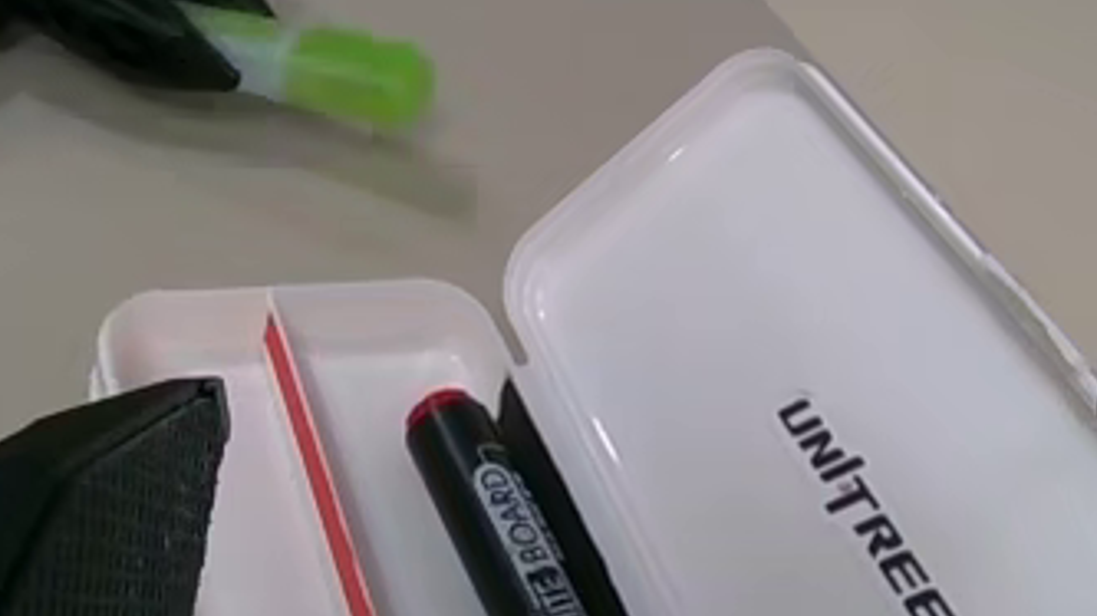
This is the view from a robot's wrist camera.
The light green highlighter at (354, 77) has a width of two centimetres.
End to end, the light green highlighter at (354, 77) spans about six centimetres.
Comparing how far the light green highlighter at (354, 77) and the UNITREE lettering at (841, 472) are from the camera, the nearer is the UNITREE lettering.
